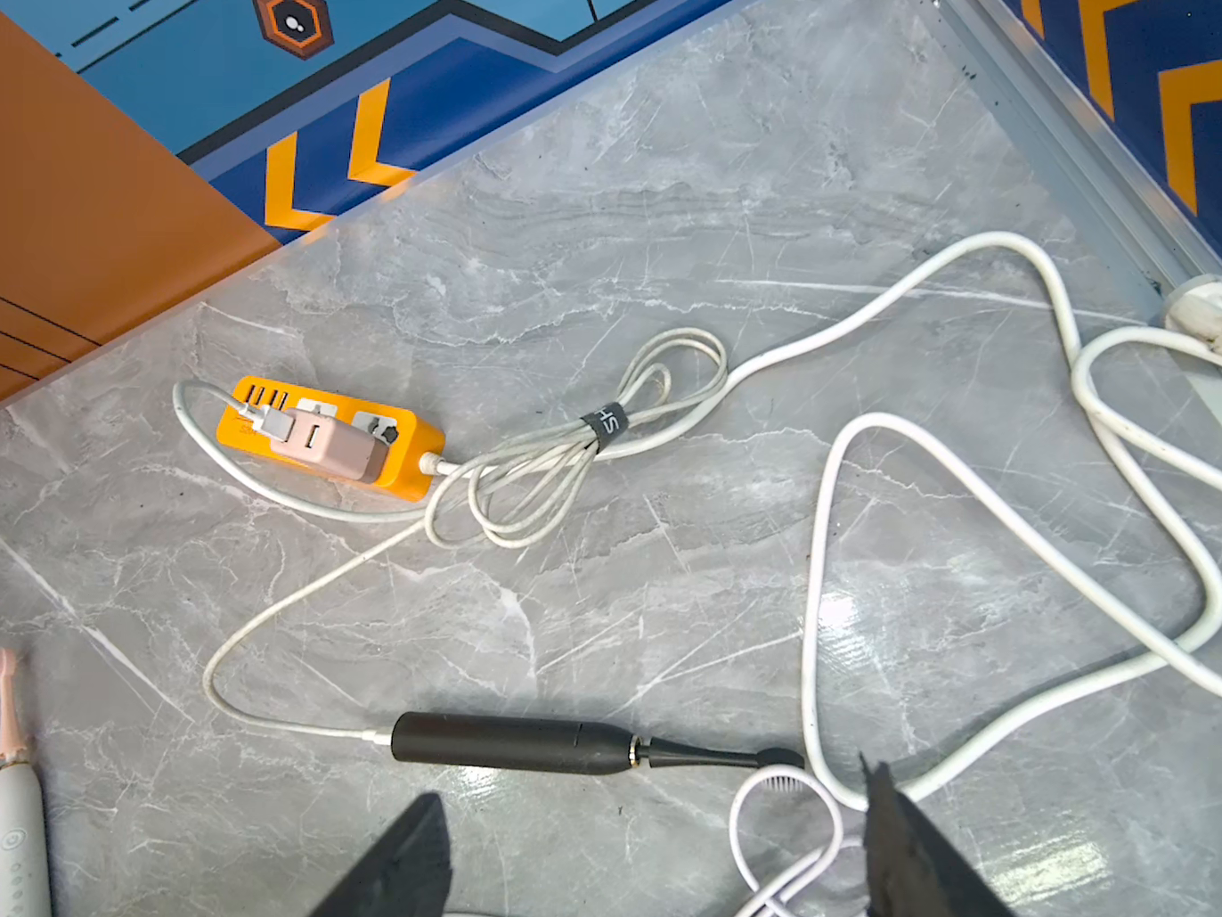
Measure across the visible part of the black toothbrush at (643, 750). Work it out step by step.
Real size ≈ 22.0 cm
Opposite edges: (391, 736), (803, 759)
Size in pixels = √((803 − 391)² + (759 − 736)²) = 413 px
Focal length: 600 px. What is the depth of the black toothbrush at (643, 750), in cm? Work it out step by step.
Depth = focal length × real size / size in pixels = 600 × 22.0 / 413 = 32.0 cm
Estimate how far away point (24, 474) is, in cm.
50.0
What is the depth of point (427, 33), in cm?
43.3
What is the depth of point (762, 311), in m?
0.37
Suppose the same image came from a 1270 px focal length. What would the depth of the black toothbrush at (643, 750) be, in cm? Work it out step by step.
Depth = focal length × real size / size in pixels = 1270 × 22.0 / 413 = 67.7 cm
